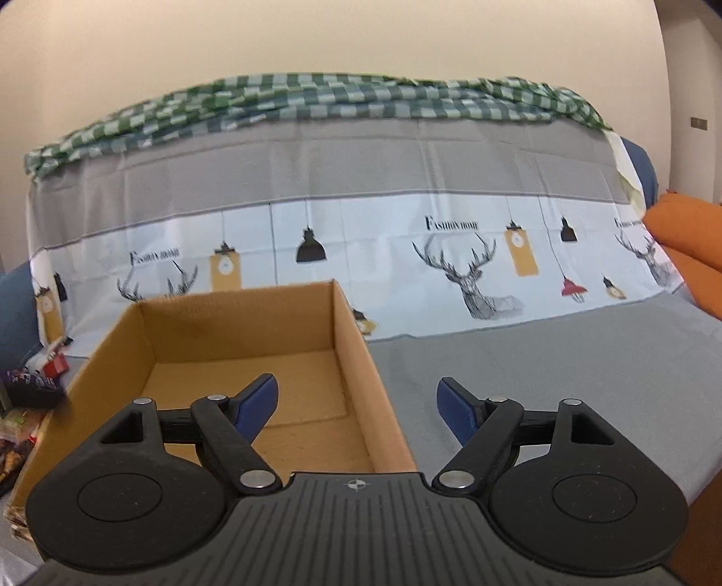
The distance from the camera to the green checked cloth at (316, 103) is 23.3 in.
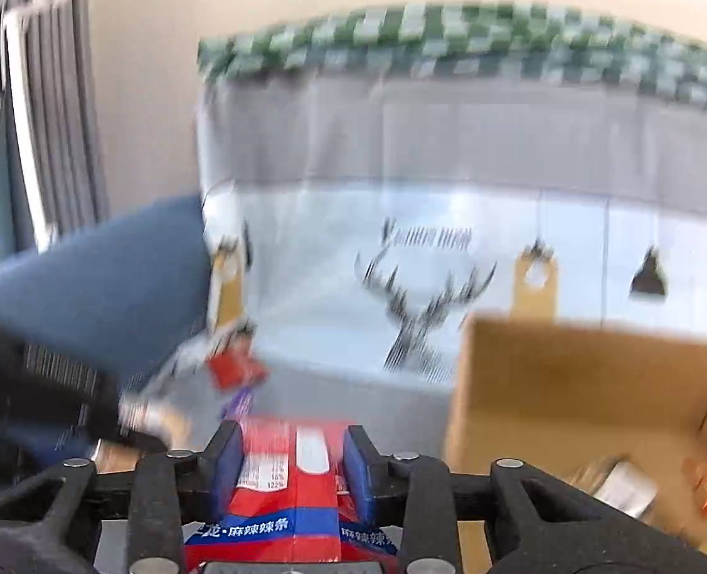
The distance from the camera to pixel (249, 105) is 25.8 in.
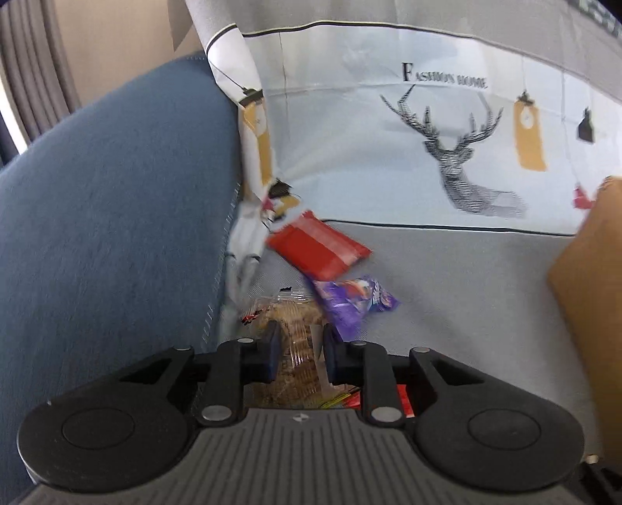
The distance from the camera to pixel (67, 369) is 2.7 in.
